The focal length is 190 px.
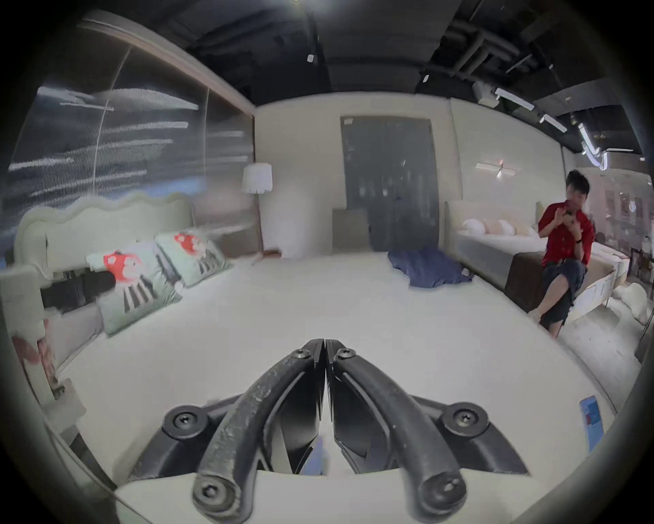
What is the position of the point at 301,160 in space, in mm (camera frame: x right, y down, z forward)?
(-368, -1517, 2608)

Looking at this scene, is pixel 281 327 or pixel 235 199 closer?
pixel 281 327

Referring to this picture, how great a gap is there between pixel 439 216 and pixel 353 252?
5.767ft

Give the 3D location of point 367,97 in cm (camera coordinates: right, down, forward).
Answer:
(62.7, -253.8, 223.7)

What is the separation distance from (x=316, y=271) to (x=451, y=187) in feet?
8.952

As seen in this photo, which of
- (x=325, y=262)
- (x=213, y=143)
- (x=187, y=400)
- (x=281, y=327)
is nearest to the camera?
(x=187, y=400)

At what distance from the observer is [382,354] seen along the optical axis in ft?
1.293

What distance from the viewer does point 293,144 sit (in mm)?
2558

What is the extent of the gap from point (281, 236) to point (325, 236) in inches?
26.27

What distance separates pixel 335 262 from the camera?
3.827ft

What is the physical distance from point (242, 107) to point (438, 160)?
3080mm

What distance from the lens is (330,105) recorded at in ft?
7.664

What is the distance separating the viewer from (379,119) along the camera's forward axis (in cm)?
232.2

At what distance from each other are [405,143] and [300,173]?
5.393 ft

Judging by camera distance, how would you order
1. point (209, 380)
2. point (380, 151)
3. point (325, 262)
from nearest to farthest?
point (209, 380) → point (325, 262) → point (380, 151)

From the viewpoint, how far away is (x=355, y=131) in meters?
2.421

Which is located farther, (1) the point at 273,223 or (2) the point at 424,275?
(1) the point at 273,223

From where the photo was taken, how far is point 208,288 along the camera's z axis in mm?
863

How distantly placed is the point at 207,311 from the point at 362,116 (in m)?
3.092

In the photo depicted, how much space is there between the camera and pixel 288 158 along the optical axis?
2.618 m

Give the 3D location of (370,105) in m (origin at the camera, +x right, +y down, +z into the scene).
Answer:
(0.672, -2.389, 2.273)

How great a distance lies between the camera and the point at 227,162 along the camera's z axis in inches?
78.81

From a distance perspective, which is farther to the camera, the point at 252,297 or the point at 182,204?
the point at 182,204
